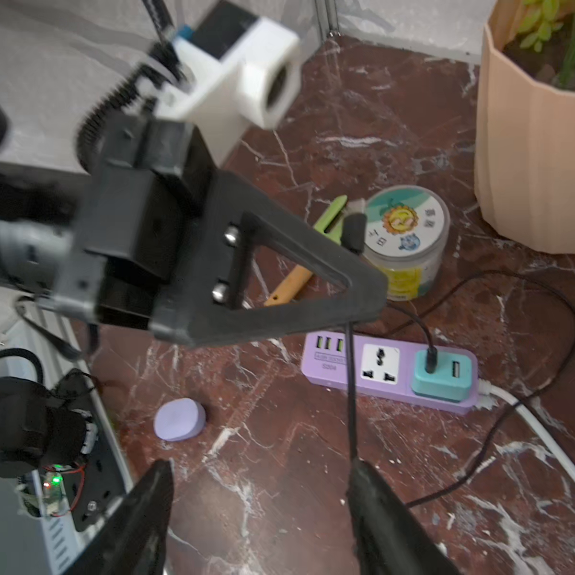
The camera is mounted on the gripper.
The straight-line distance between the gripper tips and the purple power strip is 0.254 m.
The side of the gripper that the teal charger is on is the right.
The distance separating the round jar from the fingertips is 0.271 m.
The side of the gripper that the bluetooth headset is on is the left.
